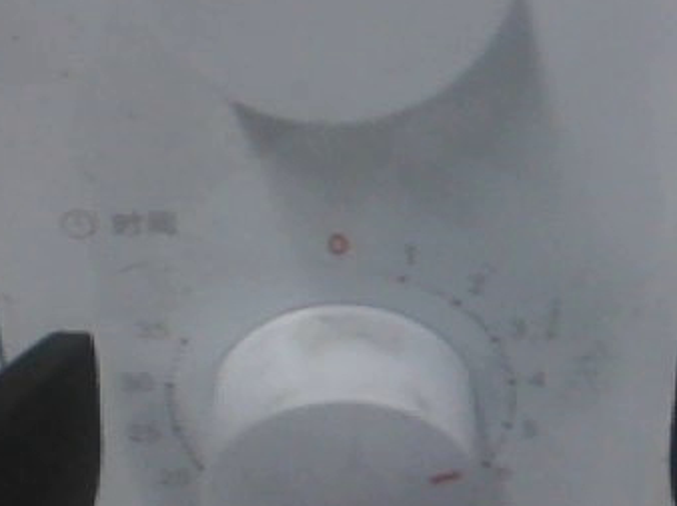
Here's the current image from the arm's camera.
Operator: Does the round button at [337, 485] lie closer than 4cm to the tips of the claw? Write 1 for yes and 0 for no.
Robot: 1
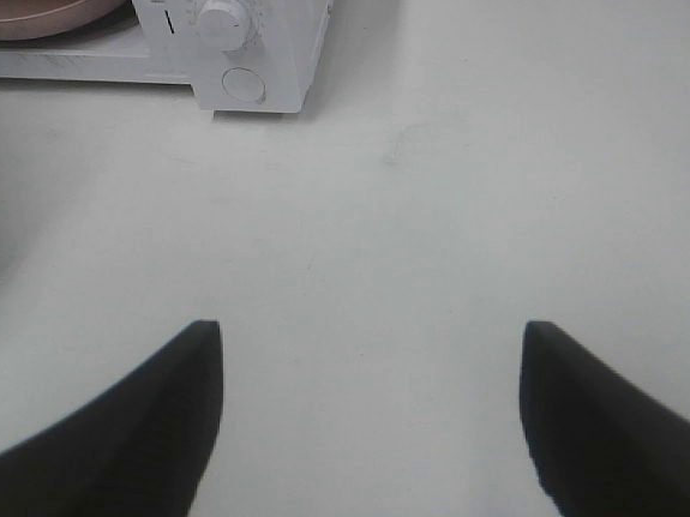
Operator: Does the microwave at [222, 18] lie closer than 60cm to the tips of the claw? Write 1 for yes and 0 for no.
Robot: 1
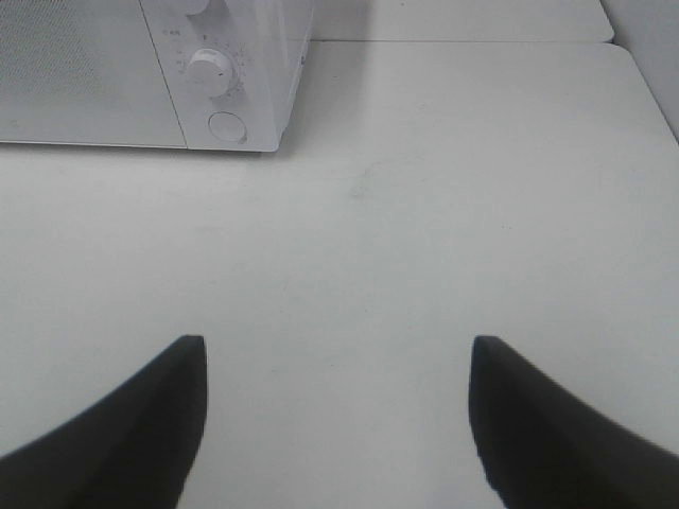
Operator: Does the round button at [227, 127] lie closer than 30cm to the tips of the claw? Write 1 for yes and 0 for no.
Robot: 0
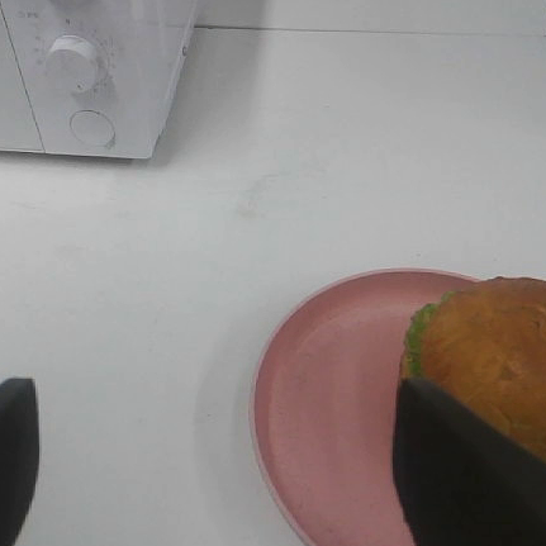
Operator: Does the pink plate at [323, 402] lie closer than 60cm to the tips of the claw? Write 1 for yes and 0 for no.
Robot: 1
